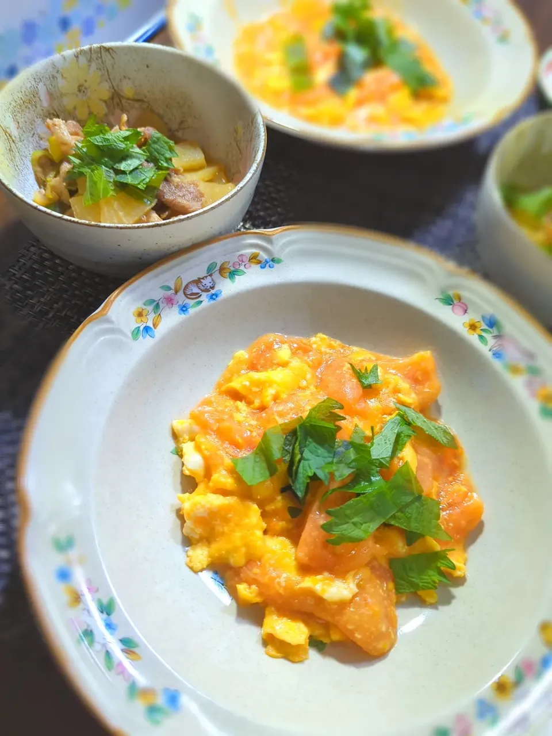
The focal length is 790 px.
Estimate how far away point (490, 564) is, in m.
0.347
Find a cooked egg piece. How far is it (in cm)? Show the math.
Position in the image: (223, 528)
Endpoints: (181, 506), (263, 551)
Size in the image = sqrt((263 - 181)^2 + (551 - 506)^2) = 94 px
True size ≈ 3.8 cm
Distance from the camera = focal length * true size / size in the image = 790 * 3.8 / 94 = 31.9 cm
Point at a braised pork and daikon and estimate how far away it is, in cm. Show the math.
Position in the image: (123, 173)
Endpoints: (31, 162), (234, 186)
Size in the image = sqrt((234 - 31)^2 + (186 - 162)^2) = 204 px
True size ≈ 9.0 cm
Distance from the camera = focal length * true size / size in the image = 790 * 9.0 / 204 = 34.9 cm
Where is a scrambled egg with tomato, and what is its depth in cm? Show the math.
Position in the image: (300, 539)
Endpoints: (294, 338), (329, 641)
Size in the image = sqrt((329 - 294)^2 + (641 - 338)^2) = 305 px
True size ≈ 13.0 cm
Distance from the camera = focal length * true size / size in the image = 790 * 13.0 / 305 = 33.7 cm
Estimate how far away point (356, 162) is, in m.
0.464
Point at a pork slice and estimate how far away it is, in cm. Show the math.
Position in the image: (180, 194)
Endpoints: (160, 186), (202, 204)
Size in the image = sqrt((202 - 160)^2 + (204 - 186)^2) = 46 px
True size ≈ 2.1 cm
Distance from the camera = focal length * true size / size in the image = 790 * 2.1 / 46 = 36.1 cm
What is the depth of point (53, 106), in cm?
35.8
